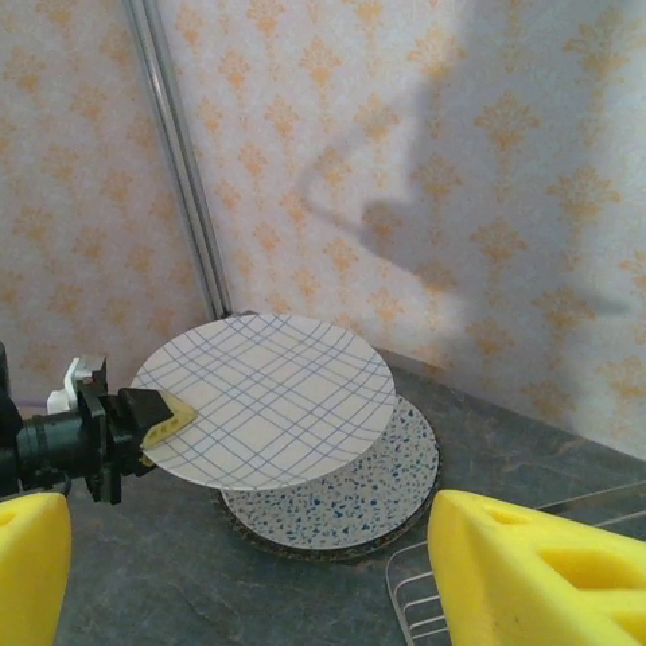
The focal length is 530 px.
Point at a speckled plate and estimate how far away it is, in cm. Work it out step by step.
Pixel: (377, 493)
Edge pixels: (252, 543), (439, 449)
Apparent span = sqrt((439 - 252)^2 + (543 - 449)^2) = 209 px
True span ≈ 22.8 cm
Depth = focal length * true span / apparent span = 530 * 22.8 / 209 = 57.8 cm
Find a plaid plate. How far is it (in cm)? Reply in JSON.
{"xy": [269, 397], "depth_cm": 49.8}
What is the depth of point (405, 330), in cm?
71.1
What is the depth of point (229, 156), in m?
0.79
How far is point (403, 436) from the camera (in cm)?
61.1
